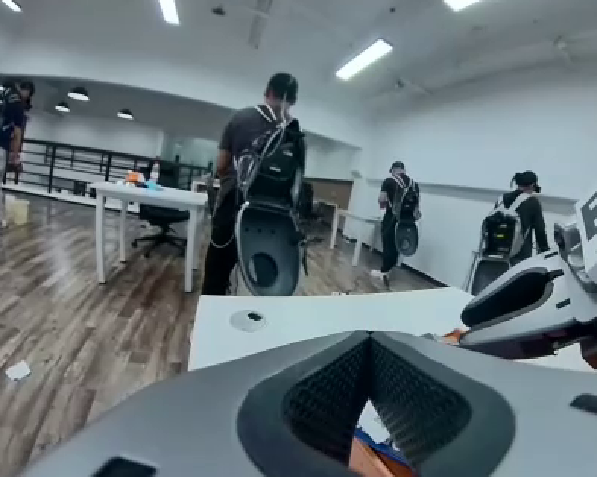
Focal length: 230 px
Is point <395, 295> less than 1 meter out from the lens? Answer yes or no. Yes.
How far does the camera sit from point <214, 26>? Approximately 2.98 meters.
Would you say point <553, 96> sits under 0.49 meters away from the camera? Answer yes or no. No.
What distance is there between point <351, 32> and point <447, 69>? Approximately 1.47 meters.
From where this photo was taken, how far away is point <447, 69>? Approximately 2.22 meters.
